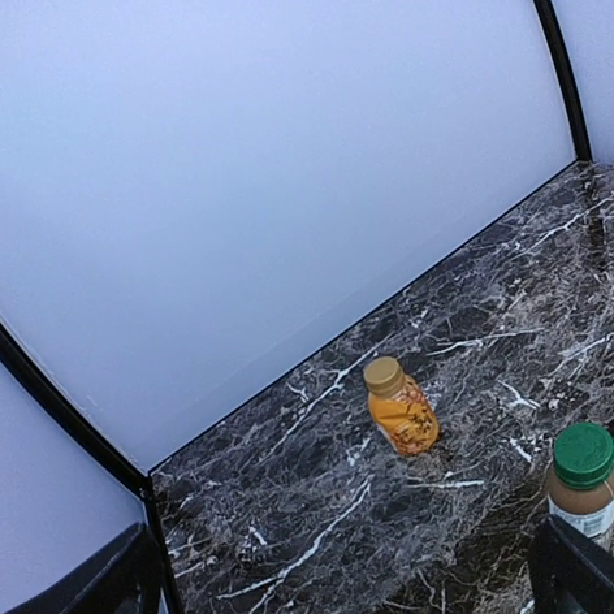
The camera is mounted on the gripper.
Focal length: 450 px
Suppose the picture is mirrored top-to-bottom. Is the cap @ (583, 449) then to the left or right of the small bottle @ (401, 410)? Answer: Right.
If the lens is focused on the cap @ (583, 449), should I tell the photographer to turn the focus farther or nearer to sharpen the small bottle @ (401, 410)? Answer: Farther.
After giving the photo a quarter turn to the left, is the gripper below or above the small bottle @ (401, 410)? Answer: Below.
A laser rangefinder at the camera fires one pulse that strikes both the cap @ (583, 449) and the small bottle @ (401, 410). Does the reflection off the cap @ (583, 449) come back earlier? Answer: Yes.
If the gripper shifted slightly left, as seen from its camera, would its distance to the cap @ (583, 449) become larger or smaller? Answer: Larger.
